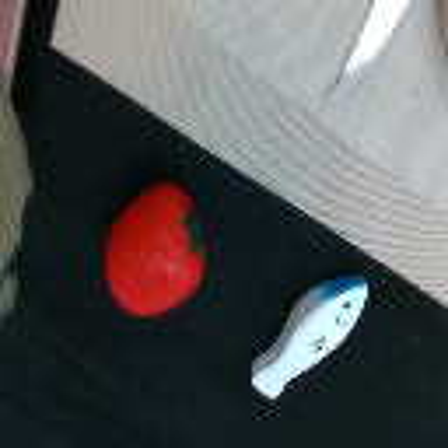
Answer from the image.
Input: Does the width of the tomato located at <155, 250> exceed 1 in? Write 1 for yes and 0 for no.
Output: 1
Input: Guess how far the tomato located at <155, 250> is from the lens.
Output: 251 mm from the camera.
